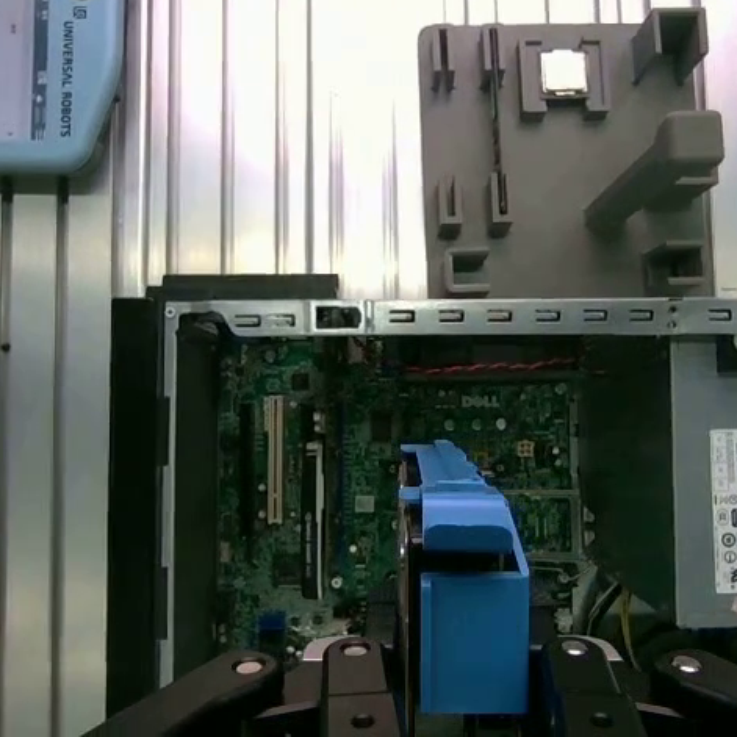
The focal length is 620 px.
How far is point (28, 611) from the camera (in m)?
0.432
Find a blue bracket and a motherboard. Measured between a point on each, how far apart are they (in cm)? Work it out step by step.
Blue bracket: pixel (473, 612), depth ≈ 11.8 cm
Motherboard: pixel (316, 542), depth ≈ 35.5 cm
Offset across the image ≈ 8.5 cm
Depth offset = 35.5 − 11.8 = 23.7 cm
Distance = √(offset across the image² + depth offset²) = √(8.5² + 23.7²) = 25.2 cm
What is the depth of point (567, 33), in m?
0.461
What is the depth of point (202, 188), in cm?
45.6
